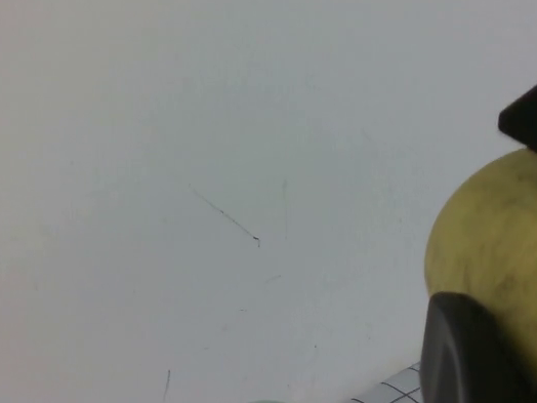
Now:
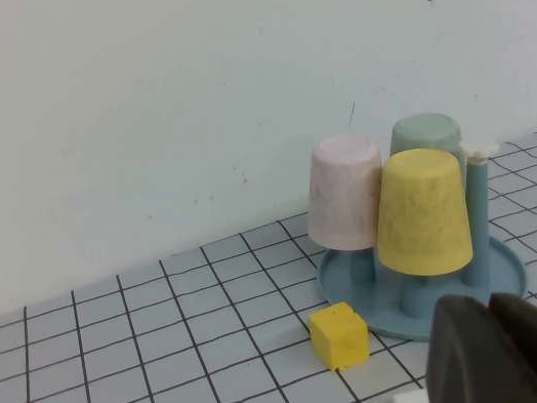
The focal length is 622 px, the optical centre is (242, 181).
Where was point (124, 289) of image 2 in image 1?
out of view
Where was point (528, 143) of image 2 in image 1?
[377, 399]
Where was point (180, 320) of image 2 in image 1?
out of view
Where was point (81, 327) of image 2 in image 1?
out of view
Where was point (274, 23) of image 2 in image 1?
[56, 274]
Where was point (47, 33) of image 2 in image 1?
out of view
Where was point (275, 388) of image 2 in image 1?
out of view
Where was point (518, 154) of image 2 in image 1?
out of view
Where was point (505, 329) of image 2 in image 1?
on the gripper
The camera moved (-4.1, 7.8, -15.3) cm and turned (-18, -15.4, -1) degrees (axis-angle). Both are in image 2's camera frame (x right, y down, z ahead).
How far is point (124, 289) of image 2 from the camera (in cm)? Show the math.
Same point in image 1: out of view, so can't triangulate
Depth by eye ≈ 62.7 cm
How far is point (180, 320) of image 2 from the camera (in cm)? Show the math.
Same point in image 1: out of view, so can't triangulate
Depth by eye ≈ 57.0 cm
